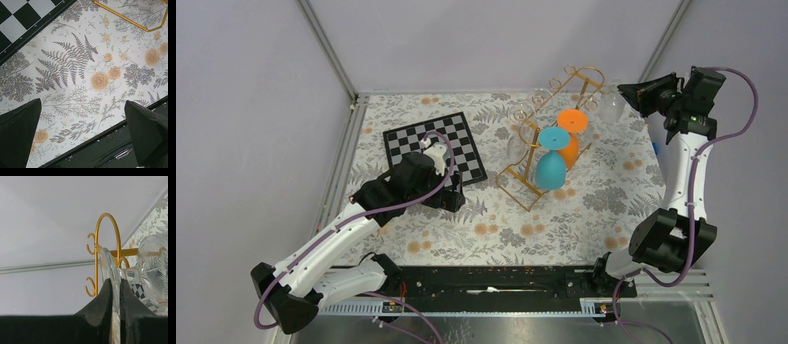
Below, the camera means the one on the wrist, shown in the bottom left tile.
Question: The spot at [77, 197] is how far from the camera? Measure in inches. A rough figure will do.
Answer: 23 in

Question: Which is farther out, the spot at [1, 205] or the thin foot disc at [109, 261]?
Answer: the spot at [1, 205]

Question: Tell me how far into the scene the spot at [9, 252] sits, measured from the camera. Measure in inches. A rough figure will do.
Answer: 35 in

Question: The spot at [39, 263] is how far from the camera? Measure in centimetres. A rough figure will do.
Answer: 107 cm

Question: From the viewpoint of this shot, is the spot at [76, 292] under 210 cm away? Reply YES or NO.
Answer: YES

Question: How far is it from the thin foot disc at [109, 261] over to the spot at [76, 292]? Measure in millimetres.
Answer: 958 mm

